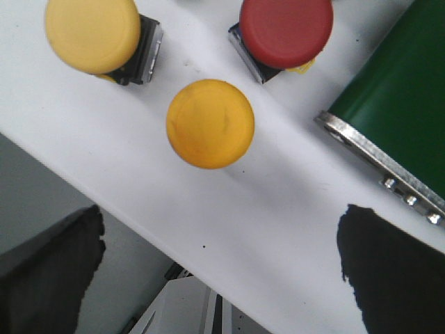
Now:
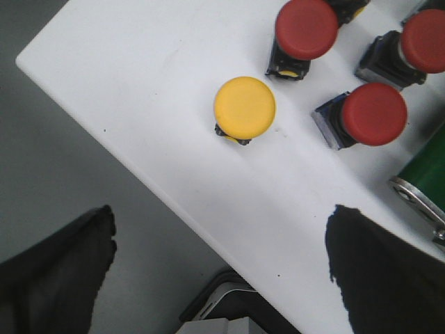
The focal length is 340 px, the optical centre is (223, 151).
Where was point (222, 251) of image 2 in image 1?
[130, 223]
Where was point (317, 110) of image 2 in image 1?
[230, 31]
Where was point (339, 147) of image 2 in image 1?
[262, 79]
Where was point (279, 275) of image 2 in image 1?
[204, 247]
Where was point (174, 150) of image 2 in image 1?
[52, 101]
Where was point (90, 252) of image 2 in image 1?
on the gripper
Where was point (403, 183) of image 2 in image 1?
[333, 120]
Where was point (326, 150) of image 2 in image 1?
[253, 86]
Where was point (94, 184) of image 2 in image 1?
hidden
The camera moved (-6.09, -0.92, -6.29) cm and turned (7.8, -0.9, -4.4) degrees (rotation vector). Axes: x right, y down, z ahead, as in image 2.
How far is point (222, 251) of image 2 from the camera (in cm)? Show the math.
Match in image 1: (130, 223)
Lens distortion: small
Without the rotation = (130, 223) rotated by (-7.8, 0.9, 4.4) degrees = (125, 265)
Shift in x = 125 - 222 = -97 px
Pixels from centre = 125 - 223 = -98 px
Depth = (focal length × move right - pixels from centre × move ahead) / shift = (340 × (-6.09) - (-98) × (-6.29)) / (-97) = (-2070.6 - 616.42) / (-97) = -2687.02 / (-97) = 27.7 cm
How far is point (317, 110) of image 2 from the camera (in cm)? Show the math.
Match in image 1: (230, 31)
Lens distortion: small
Without the rotation = (230, 31) rotated by (-7.8, 0.9, 4.4) degrees = (242, 82)
Shift in x = 242 - 317 = -75 px
Pixels from centre = 242 - 223 = 19 px
Depth = (focal length × move right - pixels from centre × move ahead) / shift = (340 × (-6.09) - 19 × (-6.29)) / (-75) = (-2070.6 - (-119.51)) / (-75) = -1951.09 / (-75) = 26.0 cm
